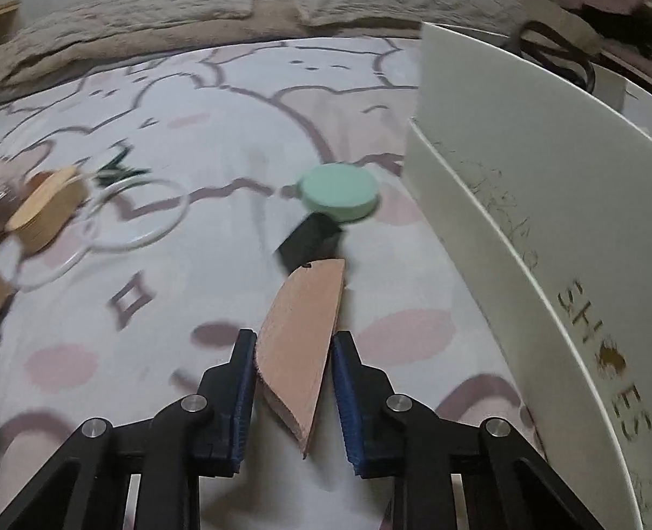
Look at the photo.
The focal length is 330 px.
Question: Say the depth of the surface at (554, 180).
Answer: 97 mm

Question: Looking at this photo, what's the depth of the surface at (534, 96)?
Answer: 94 mm

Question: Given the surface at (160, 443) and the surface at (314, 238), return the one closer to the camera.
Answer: The surface at (160, 443)

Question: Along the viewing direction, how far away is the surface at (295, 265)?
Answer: 161 mm

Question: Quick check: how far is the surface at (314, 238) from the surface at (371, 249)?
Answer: 38 mm

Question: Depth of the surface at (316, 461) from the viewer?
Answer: 108 mm

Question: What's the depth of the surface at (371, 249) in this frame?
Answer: 183 mm

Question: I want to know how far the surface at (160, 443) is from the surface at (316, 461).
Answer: 68 mm

